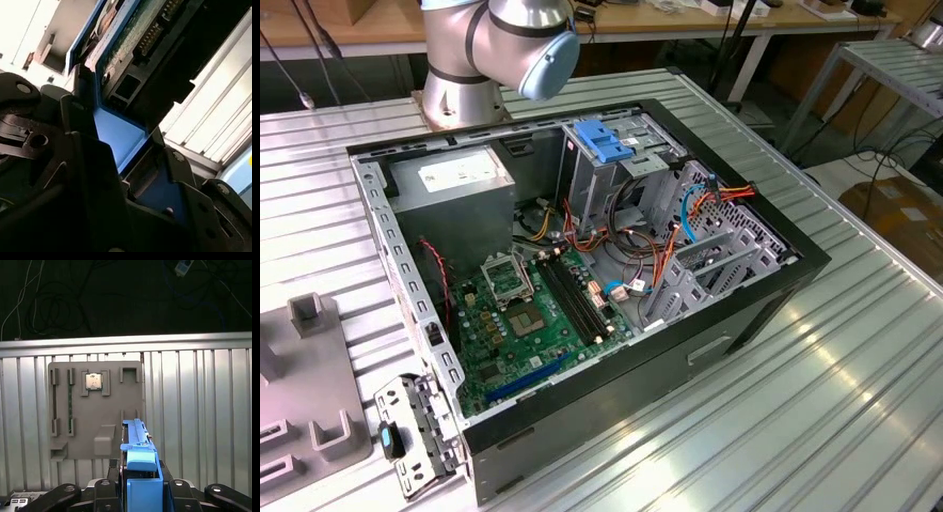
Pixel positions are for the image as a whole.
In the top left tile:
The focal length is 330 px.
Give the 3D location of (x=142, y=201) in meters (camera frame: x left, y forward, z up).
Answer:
(-0.006, 0.123, -0.028)

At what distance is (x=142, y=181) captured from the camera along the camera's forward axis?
13.1 centimetres

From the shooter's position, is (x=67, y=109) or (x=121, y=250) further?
(x=67, y=109)

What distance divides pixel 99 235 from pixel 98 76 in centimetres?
9.1

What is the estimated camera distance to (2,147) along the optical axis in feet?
0.337

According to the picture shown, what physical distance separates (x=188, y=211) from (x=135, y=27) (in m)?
0.075

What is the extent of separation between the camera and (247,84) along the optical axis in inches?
20.27

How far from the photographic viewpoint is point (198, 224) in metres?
0.094

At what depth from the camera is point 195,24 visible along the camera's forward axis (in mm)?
121

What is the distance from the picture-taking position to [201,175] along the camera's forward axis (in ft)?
1.944

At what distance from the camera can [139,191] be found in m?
0.128

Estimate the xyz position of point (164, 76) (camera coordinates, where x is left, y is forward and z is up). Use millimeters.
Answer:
(-15, 130, 19)

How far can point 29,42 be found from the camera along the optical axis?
443 mm

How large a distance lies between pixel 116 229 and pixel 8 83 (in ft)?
0.194

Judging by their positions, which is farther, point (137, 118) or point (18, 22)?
point (18, 22)

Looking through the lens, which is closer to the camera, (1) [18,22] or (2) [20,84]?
(2) [20,84]
